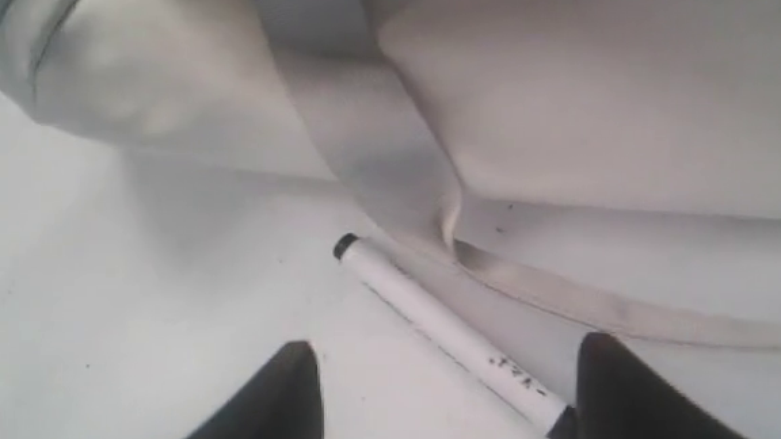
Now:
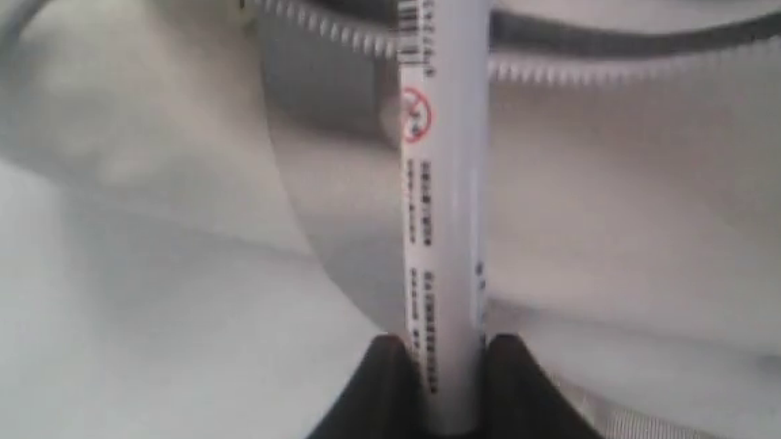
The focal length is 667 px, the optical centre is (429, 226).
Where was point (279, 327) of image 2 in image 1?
[311, 249]
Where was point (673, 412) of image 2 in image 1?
[683, 291]
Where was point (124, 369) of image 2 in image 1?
[182, 299]
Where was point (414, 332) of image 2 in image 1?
moved
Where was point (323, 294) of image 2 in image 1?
[347, 216]
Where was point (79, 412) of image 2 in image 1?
[148, 339]
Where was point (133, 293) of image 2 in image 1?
[184, 233]
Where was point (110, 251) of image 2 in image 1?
[162, 199]
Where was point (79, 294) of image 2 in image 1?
[139, 239]
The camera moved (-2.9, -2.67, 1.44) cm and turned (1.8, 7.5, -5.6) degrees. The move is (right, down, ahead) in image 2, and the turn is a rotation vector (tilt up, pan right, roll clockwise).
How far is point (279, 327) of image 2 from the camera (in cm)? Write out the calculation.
Match in image 1: (311, 249)
Lens distortion: small
With the camera's turn undone = (311, 249) rotated by (-1.8, -7.5, 5.6) degrees = (215, 255)
Disparity in y = 255 − 327 = -72 px
Pixels from centre = 255 − 226 = 29 px
Depth = (focal length × move down − pixels from centre × move ahead) ÷ disparity = (667 × (-2.67) − 29 × 1.44) ÷ (-72) = (-1780.89 − 41.76) ÷ (-72) = -1822.65 ÷ (-72) = 25.3 cm
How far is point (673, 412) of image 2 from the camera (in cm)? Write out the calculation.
Match in image 1: (683, 291)
Lens distortion: small
With the camera's turn undone = (683, 291) rotated by (-1.8, -7.5, 5.6) degrees = (580, 329)
Disparity in x = 580 − 673 = -93 px
Pixels from centre = 580 − 429 = 151 px
Depth = (focal length × move right − pixels from centre × move ahead) ÷ disparity = (667 × (-2.9) − 151 × 1.44) ÷ (-93) = (-1934.3 − 217.44) ÷ (-93) = -2151.74 ÷ (-93) = 23.1 cm
